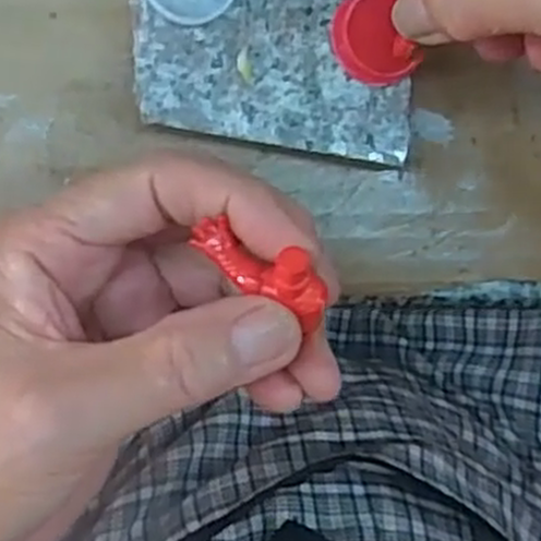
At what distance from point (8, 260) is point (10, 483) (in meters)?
0.050

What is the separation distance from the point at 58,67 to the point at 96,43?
0.014 meters

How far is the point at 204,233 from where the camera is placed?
198mm

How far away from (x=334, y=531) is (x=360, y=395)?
0.068m

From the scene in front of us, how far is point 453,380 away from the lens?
1.476 ft

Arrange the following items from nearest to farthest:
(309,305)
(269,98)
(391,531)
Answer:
1. (309,305)
2. (269,98)
3. (391,531)

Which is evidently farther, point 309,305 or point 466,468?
point 466,468

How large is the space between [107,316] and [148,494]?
0.132m

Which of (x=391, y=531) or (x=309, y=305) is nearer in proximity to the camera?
(x=309, y=305)

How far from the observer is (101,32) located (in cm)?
24.5

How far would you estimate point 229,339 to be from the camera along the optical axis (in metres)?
0.187

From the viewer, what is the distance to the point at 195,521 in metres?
0.323

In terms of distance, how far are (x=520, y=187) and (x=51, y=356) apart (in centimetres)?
16.7

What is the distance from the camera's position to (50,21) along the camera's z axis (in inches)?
9.51

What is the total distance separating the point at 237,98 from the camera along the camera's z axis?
23.9 cm

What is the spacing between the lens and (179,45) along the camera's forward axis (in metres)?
0.234

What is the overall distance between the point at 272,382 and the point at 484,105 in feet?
0.423

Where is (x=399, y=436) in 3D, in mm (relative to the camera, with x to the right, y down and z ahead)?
(52, 67, 360)

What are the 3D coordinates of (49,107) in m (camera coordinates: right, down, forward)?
(-0.066, -0.049, 0.243)

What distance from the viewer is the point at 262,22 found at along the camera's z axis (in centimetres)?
23.8

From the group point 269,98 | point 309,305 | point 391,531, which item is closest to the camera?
point 309,305

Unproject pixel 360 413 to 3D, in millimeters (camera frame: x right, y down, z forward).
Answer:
(37, 60, 370)
